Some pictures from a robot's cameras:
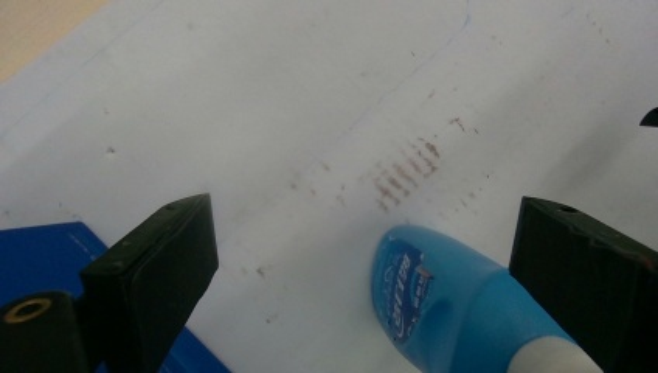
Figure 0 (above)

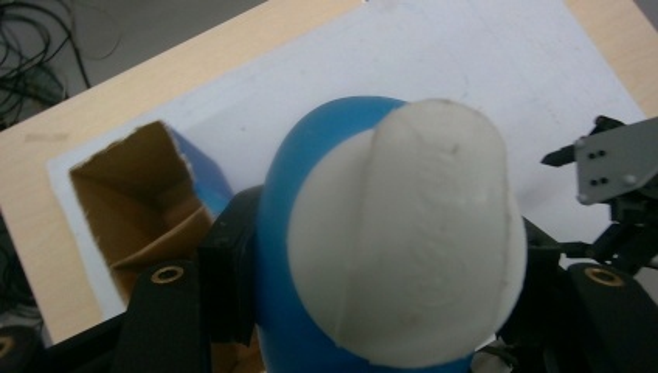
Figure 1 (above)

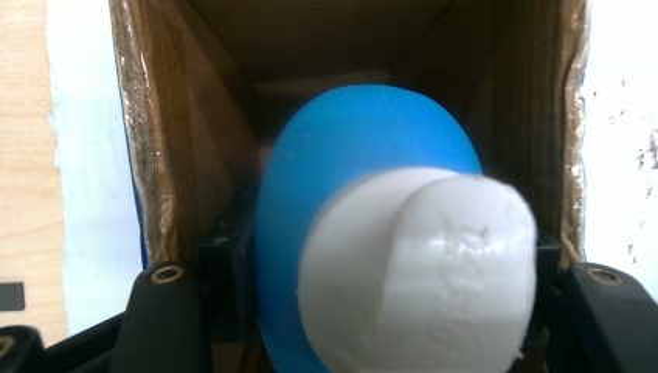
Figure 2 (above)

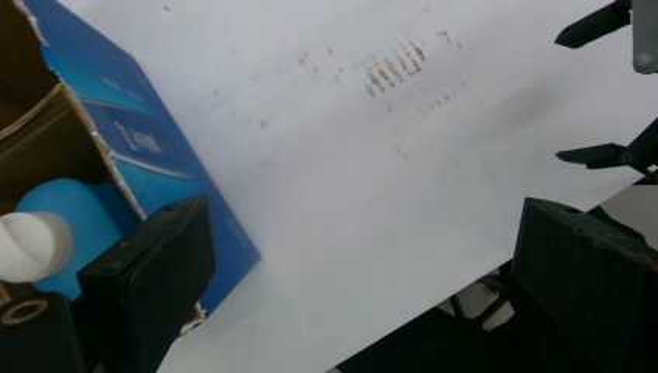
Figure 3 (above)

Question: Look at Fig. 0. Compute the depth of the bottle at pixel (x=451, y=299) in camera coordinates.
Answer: Approximately 6.0 inches

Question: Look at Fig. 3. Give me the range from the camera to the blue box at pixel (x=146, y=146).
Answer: Approximately 9.4 inches

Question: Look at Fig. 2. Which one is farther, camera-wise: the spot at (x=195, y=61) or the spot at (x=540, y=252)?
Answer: The spot at (x=195, y=61)

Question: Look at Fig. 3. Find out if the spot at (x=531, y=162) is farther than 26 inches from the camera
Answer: No

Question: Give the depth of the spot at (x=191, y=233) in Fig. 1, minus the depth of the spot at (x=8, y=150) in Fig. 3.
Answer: 5.1 inches

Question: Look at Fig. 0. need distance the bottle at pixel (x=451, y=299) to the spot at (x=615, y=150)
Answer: Approximately 10.9 inches

